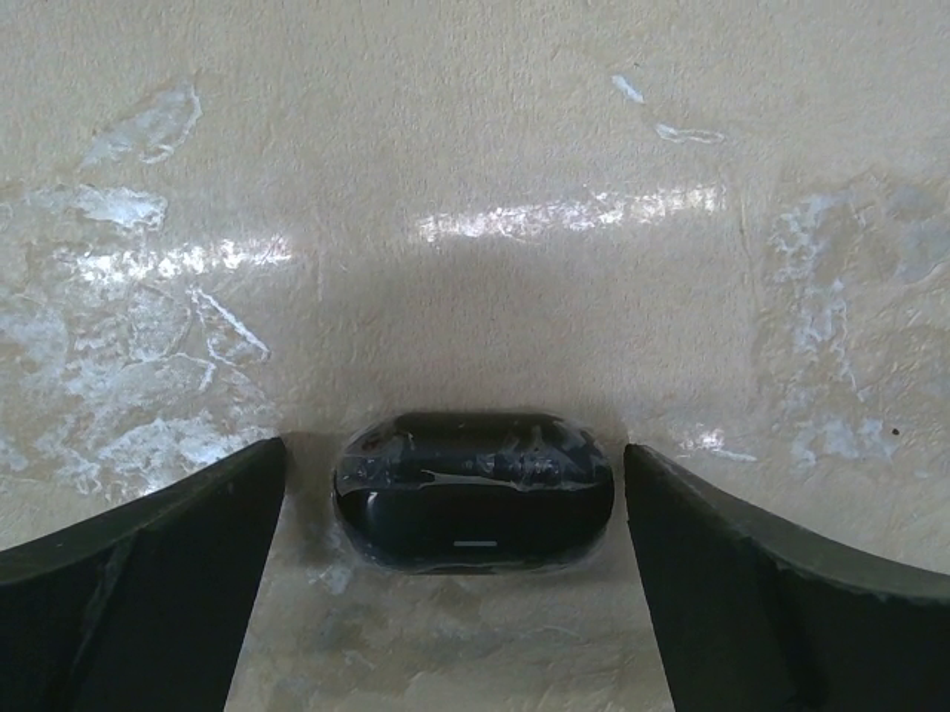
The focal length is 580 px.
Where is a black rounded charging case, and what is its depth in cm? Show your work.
Pixel: (466, 493)
Edges: (334, 492), (613, 492)
Apparent span = 613 - 334 = 279 px
True span ≈ 6.3 cm
Distance = focal length × true span / apparent span = 580 × 6.3 / 279 = 13.1 cm
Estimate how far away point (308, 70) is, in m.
0.14
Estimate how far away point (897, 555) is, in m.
0.16
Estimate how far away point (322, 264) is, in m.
0.14
